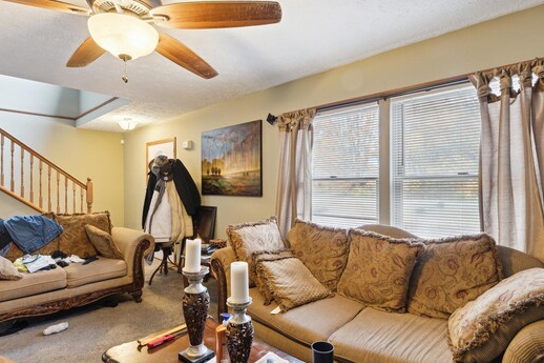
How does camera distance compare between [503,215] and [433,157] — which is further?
[433,157]

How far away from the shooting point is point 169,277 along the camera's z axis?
13.9ft

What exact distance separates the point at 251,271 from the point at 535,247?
1.89 meters

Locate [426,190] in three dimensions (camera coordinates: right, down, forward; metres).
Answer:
(1.26, 0.08, 2.44)

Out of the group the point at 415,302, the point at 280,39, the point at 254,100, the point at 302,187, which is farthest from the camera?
the point at 254,100

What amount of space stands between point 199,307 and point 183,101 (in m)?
3.21

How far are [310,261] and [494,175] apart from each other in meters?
1.46

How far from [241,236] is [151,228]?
2145 mm

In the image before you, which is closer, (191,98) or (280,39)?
(280,39)

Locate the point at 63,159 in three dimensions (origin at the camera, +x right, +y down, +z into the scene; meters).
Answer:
(-3.93, -0.41, 5.62)

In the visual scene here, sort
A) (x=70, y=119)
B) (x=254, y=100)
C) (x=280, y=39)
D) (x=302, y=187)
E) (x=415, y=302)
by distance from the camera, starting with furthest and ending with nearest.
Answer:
(x=70, y=119), (x=254, y=100), (x=302, y=187), (x=280, y=39), (x=415, y=302)

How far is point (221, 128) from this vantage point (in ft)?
13.4

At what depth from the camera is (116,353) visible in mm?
1475

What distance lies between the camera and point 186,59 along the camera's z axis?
203 cm

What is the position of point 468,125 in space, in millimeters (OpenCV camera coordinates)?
(1474, -416, 2254)

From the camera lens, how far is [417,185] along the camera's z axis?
2485 mm

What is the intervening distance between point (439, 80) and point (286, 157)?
1.53 meters

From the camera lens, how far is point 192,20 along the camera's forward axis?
1.60 m

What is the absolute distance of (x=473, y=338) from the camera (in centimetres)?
135

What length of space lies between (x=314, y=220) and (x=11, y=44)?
3.06m

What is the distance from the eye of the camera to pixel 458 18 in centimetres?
210

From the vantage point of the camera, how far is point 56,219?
345 centimetres
